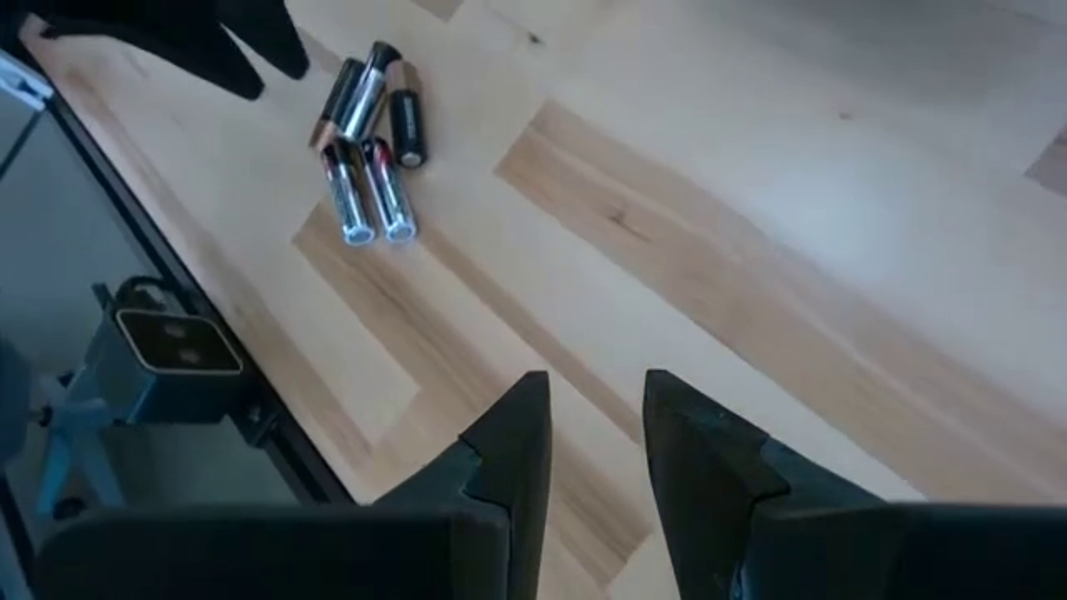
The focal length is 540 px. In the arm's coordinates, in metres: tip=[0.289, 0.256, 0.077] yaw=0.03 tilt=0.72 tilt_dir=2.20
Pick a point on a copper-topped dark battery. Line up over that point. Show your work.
Copper-topped dark battery: at (402, 75)
Going straight down, the gripper lands at: (679, 409)
Offset right in the picture ~ -0.114 m
Offset up in the picture ~ 0.149 m
Picture right, in the arm's axes = (cos(yaw), sin(yaw)) = (cos(0.03), sin(0.03)) = (1.000, 0.030)
Picture up, in the arm's axes = (-sin(yaw), cos(yaw)) = (-0.030, 1.000)
Move = offset right * picture right + offset up * picture up = -0.114 * (1.000, 0.030) + 0.149 * (-0.030, 1.000) = (-0.118, 0.146) m
New position = tip + move = (0.289, 0.256) + (-0.118, 0.146) = (0.171, 0.402) m
Length of the move = sqrt((-0.118)**2 + 0.146**2) = 0.188 m
Lined up already (within 0.02 m)? 0.188 >= 0.02, so no
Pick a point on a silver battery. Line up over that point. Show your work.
Silver battery: at (379, 167)
Going straight down, the gripper lands at: (679, 409)
Offset right in the picture ~ -0.122 m
Offset up in the picture ~ 0.106 m
Picture right, in the arm's axes = (cos(yaw), sin(yaw)) = (cos(0.03), sin(0.03)) = (1.000, 0.030)
Picture up, in the arm's axes = (-sin(yaw), cos(yaw)) = (-0.030, 1.000)
Move = offset right * picture right + offset up * picture up = -0.122 * (1.000, 0.030) + 0.106 * (-0.030, 1.000) = (-0.125, 0.102) m
New position = tip + move = (0.289, 0.256) + (-0.125, 0.102) = (0.164, 0.358) m
Length of the move = sqrt((-0.125)**2 + 0.102**2) = 0.161 m
Lined up already (within 0.02 m)? 0.161 >= 0.02, so no
